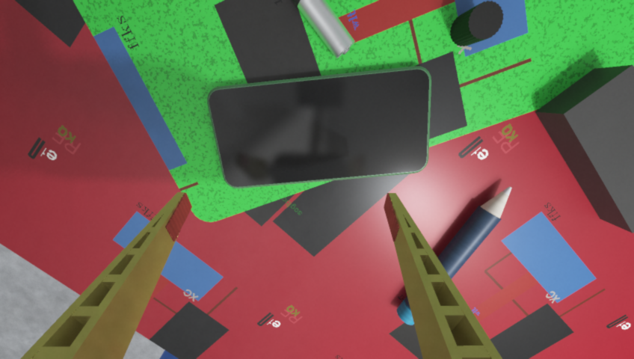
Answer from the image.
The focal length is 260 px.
Q: What's the camera depth reading for point 246,32? No need to be exact.
A: 16 centimetres
Q: Can you tell how far the marker located at 466,241 is from the camera? No need to be exact.
A: 19 centimetres
Q: Compute the norm of the vector from the cap located at 477,24 to the phone located at 322,127. No need to be exact.
A: 10 centimetres
Q: Give the 3D distance separating the marker located at 466,241 and the battery located at 326,25. No need to be exact.
A: 17 centimetres
Q: The phone located at 322,127 is how far from the camera? No need to be exact.
A: 17 centimetres
Q: Compute the depth of point 159,48 in camera coordinates. No need to be exact.
A: 16 centimetres
Q: Estimate the distance that separates the block located at 598,139 and point 246,32. No need to be exact.
A: 22 centimetres
Q: I'd like the distance from the camera to the cap located at 477,24. No need to be exact.
A: 14 centimetres
